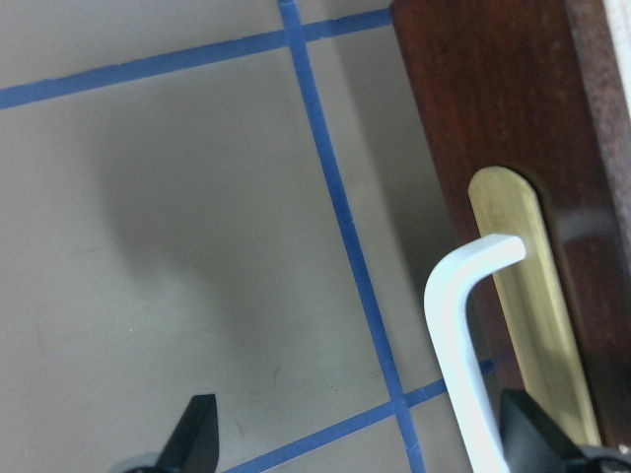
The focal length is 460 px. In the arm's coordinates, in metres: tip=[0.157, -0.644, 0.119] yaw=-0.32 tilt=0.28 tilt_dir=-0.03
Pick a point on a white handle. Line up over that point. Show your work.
White handle: at (454, 326)
Where the gripper would land: (286, 327)
Gap right in the image ≈ 0.032 m
Gap up in the image ≈ 0.027 m
Image right, in the arm's axes = (cos(yaw), sin(yaw)) = (cos(-0.32), sin(-0.32)) = (0.949, -0.315)
Image up, in the arm's axes = (-sin(yaw), cos(yaw)) = (0.315, 0.949)
Move = gap right * image right + gap up * image up = 0.032 * (0.949, -0.315) + 0.027 * (0.315, 0.949) = (0.039, 0.016) m
Goal = tip + move = (0.157, -0.644) + (0.039, 0.016) = (0.196, -0.628) m
Distance to move = sqrt(0.039^2 + 0.016^2) = 0.042 m
Lined up before moving (within 0.02 m)? 0.042 >= 0.02, so no
